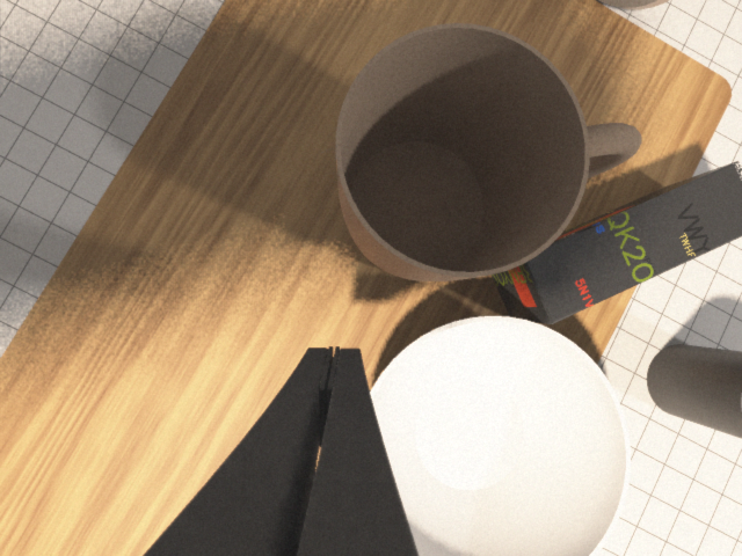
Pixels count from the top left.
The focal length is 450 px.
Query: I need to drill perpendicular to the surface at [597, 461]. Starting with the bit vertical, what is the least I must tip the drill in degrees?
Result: 60°
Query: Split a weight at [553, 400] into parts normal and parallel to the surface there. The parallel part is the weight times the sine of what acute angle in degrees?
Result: 39°
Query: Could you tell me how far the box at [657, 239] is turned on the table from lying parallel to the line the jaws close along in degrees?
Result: 24°
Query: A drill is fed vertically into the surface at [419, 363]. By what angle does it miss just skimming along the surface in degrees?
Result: 46°
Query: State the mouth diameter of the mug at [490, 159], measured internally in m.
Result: 0.070 metres
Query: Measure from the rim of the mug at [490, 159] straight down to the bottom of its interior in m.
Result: 0.080 metres
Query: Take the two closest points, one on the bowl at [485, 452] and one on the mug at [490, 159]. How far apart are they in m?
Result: 0.016 metres
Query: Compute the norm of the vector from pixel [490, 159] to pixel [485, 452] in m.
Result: 0.131 metres
